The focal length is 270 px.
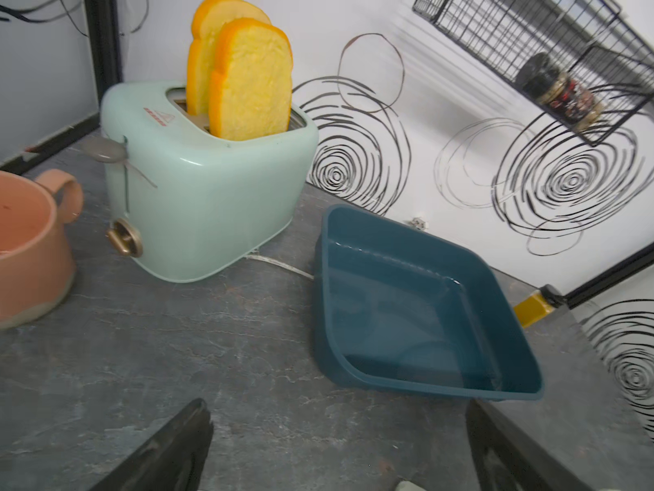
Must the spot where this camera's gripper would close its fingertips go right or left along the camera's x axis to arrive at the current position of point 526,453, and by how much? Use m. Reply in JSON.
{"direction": "right", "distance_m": 0.045}

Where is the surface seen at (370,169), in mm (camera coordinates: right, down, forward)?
(97, -155, 596)

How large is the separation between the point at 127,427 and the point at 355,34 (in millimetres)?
559

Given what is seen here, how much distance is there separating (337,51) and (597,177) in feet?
1.925

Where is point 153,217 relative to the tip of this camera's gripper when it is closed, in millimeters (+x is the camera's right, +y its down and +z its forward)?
(-159, -75, 156)

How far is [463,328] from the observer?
0.473m

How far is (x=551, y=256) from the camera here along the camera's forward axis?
0.693 metres

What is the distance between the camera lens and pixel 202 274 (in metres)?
0.315

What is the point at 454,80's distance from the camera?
18.81 inches

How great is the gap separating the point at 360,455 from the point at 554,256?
713 millimetres

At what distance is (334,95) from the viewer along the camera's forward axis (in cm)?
51.3

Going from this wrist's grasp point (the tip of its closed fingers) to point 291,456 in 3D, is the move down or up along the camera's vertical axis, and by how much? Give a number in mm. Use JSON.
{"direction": "down", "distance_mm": 139}

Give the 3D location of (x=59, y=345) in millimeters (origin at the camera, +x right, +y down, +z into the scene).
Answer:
(-233, 82, 246)

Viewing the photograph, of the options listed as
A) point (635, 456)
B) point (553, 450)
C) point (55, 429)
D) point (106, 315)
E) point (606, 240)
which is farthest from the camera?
point (606, 240)

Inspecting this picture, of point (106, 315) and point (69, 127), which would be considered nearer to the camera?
point (106, 315)

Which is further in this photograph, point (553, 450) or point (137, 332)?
point (553, 450)

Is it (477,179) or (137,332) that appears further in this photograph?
(477,179)

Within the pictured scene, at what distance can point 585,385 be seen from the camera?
0.536 meters

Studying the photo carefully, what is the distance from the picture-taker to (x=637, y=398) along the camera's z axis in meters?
0.591

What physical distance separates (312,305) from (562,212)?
0.632 meters

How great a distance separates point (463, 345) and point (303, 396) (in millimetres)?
293

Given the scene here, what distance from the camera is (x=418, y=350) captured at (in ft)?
1.319

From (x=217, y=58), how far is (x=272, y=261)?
0.233m

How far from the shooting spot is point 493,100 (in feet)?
1.609

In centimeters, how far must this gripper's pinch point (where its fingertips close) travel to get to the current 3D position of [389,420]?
28.2

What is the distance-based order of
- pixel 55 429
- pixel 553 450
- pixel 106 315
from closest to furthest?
pixel 55 429 < pixel 106 315 < pixel 553 450

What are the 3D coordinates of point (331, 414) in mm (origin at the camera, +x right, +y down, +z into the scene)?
(6, 176, 302)
